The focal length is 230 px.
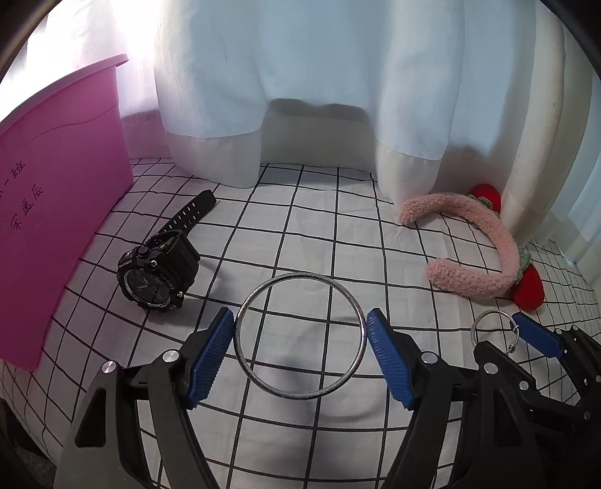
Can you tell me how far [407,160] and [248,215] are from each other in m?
0.177

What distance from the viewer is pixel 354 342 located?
0.506 ft

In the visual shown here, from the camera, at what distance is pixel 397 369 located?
75 mm

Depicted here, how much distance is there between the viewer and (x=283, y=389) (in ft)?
0.429

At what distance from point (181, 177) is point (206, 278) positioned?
173 mm

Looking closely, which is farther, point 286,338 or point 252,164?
point 252,164

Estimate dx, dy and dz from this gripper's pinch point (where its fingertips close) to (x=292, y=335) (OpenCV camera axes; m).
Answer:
(-0.006, 0.024, 0.025)

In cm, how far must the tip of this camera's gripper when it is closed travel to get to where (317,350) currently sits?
4.0

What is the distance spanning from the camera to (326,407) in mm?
124

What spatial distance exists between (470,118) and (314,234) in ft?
0.870

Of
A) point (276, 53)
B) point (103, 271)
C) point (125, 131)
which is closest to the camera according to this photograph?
point (103, 271)

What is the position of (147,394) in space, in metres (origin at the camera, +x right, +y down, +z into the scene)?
(-0.057, 0.052, 0.059)

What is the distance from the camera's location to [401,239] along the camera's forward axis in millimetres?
222

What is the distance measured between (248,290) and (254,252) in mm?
38

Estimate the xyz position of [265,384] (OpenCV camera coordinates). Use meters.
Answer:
(-0.019, 0.068, 0.104)

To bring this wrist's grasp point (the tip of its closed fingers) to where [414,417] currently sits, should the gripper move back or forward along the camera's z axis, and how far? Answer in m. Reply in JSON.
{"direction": "back", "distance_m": 0.081}

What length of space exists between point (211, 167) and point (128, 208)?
0.121 m

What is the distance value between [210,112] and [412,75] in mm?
196

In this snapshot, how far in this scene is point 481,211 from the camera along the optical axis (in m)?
0.230

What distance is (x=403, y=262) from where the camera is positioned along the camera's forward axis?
203 millimetres

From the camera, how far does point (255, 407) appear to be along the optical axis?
0.397ft

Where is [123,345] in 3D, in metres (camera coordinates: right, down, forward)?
(-0.141, 0.075, 0.131)

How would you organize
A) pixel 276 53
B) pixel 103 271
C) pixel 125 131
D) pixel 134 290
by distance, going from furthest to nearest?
1. pixel 125 131
2. pixel 276 53
3. pixel 103 271
4. pixel 134 290

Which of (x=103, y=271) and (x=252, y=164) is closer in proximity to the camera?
(x=103, y=271)

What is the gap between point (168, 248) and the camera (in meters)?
0.133

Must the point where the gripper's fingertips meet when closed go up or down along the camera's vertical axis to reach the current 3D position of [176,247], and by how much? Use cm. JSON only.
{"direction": "up", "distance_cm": 3.8}

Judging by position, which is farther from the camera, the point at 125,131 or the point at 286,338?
the point at 125,131
